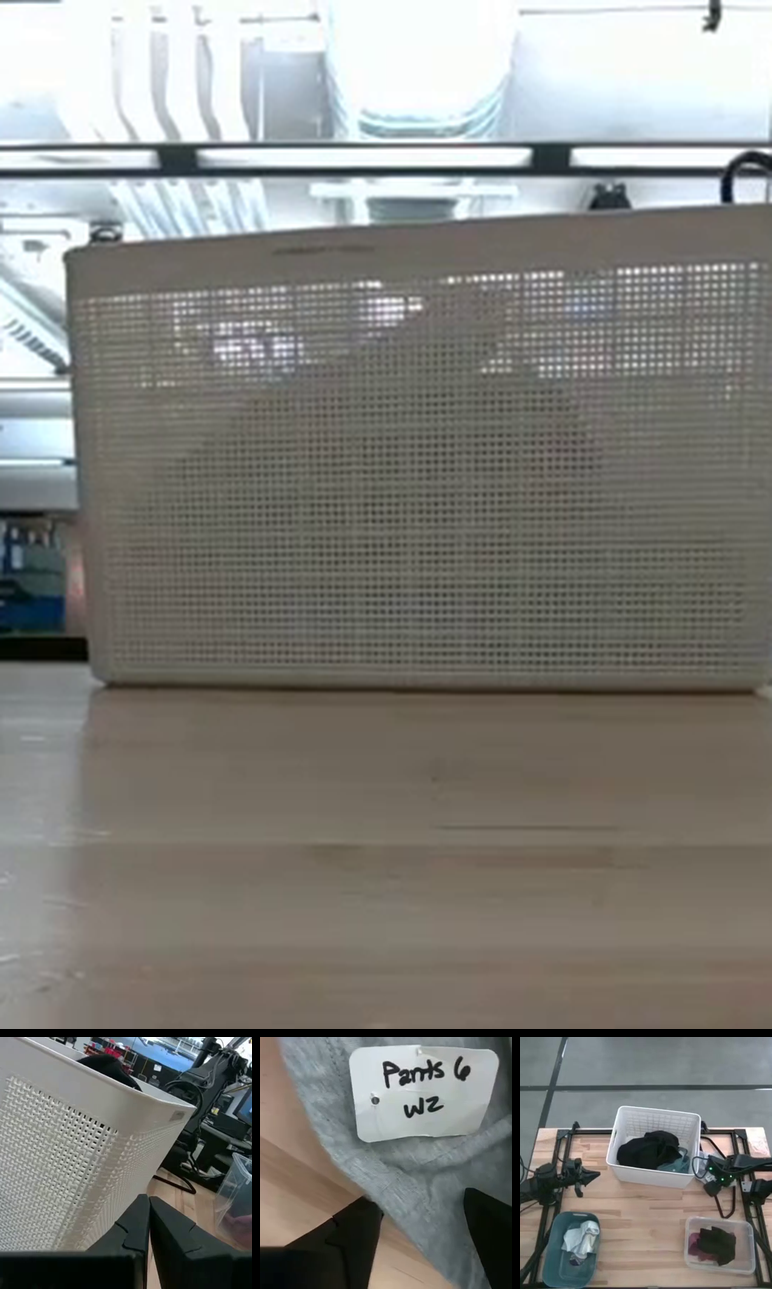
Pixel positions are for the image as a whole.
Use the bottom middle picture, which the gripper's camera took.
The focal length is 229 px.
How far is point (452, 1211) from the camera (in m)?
0.114
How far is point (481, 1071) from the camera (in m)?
0.090
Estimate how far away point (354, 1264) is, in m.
0.065
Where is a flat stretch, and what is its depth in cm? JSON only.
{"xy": [425, 1183], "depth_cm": 11.1}
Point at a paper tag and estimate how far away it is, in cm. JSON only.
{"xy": [422, 1089], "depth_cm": 9.1}
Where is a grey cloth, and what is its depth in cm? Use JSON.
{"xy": [464, 1163], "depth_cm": 10.9}
